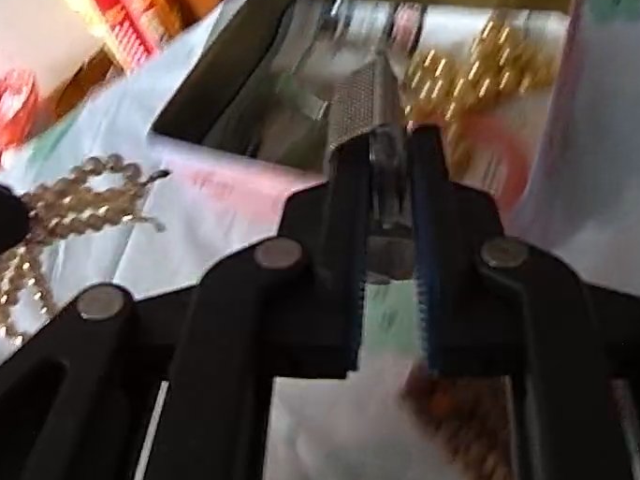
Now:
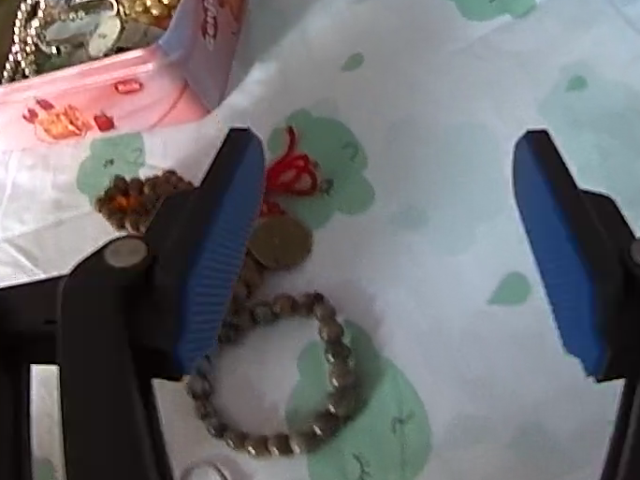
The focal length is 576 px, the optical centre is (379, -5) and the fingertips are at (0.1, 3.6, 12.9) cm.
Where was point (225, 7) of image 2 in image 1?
[563, 136]
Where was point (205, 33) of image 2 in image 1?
[547, 175]
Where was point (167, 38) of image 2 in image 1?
[508, 173]
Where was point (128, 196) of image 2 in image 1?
[441, 393]
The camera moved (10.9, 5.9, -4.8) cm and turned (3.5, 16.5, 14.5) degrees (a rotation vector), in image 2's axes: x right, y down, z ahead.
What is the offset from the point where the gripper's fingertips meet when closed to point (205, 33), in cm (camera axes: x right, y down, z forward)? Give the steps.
Match in image 1: (547, 175)
Lens distortion: too large to triangulate
Depth by eye ≈ 27.4 cm
Right of the camera ≈ -8.6 cm
Down from the camera ≈ 1.9 cm
Offset = (right, down, depth) − fingertips = (-8.6, 1.9, 27.4) − (0.1, 3.6, 12.9) = (-8.7, -1.7, 14.5) cm
If I closed now, would that point be between the fingertips? no
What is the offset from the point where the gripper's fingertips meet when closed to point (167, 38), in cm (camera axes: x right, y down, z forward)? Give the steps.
Match in image 1: (508, 173)
Lens distortion: too large to triangulate
Depth by eye ≈ 24.7 cm
Right of the camera ≈ -9.6 cm
Down from the camera ≈ 2.0 cm
Offset = (right, down, depth) − fingertips = (-9.6, 2.0, 24.7) − (0.1, 3.6, 12.9) = (-9.7, -1.6, 11.8) cm
If I closed now, would that point be between the fingertips? no
